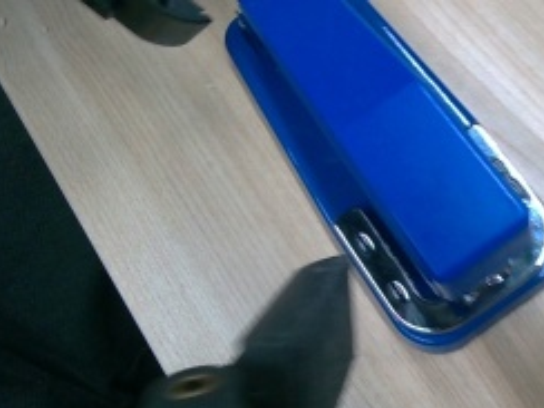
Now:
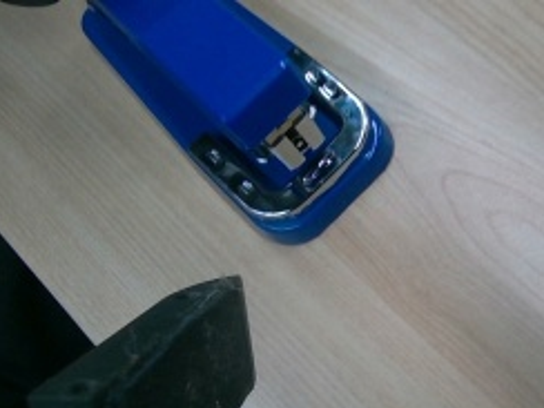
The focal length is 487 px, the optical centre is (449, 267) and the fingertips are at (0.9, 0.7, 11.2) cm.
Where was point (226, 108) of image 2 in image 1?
[440, 260]
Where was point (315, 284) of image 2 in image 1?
[449, 404]
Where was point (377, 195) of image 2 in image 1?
[536, 313]
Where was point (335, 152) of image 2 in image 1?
[510, 271]
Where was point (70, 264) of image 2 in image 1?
[172, 315]
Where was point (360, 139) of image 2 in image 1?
[539, 259]
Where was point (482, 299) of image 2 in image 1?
out of view
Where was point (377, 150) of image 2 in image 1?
out of view
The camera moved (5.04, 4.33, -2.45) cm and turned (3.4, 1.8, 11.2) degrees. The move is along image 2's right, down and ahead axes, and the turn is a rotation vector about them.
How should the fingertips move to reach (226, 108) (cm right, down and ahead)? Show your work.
Same point in image 1: (440, 260)
Lens distortion: small
With the camera's turn undone = (440, 260) rotated by (-3.4, -1.8, -11.2) degrees = (426, 292)
Disparity in x = 426 - 226 = 200 px
Pixels from centre = 426 - 449 = -23 px
Depth = (focal length · move right - pixels from centre · move ahead) / disparity = (487 · 5.04 - (-23) · (-2.45)) / 200 = (2454.48 - 56.35) / 200 = 2398.13 / 200 = 12.0 cm
Right of the camera = (x - centre x) · depth / focal length = (226 - 449) · 12.0 / 487 = -5.5 cm
Down from the camera = (y - centre y) · depth / focal length = (108 - 267) · 12.0 / 487 = -3.9 cm
From the fingertips = (right, down, depth) - fingertips = (-5.5, -3.9, 12.0) - (0.9, 0.7, 11.2) = (-6.4, -4.6, 0.8) cm
If I closed now, would that point be between the fingertips? no
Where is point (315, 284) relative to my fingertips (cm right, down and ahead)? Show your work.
Same point in image 1: (449, 404)
Lens distortion: small
With the camera's turn undone = (449, 404) rotated by (-3.4, -1.8, -11.2) degrees = (464, 434)
Disparity in y = 434 - 284 = 150 px
Pixels from centre = 434 - 267 = 167 px
Depth = (focal length · move down - pixels from centre · move ahead) / disparity = (487 · 4.33 - 167 · (-2.45)) / 150 = (2108.71 - (-409.15)) / 150 = 2517.86 / 150 = 16.8 cm
Right of the camera = (x - centre x) · depth / focal length = (315 - 449) · 16.8 / 487 = -4.6 cm
Down from the camera = (y - centre y) · depth / focal length = (284 - 267) · 16.8 / 487 = 0.6 cm
From the fingertips = (right, down, depth) - fingertips = (-4.6, 0.6, 16.8) - (0.9, 0.7, 11.2) = (-5.5, -0.1, 5.6) cm
If I closed now, would that point be between the fingertips? no
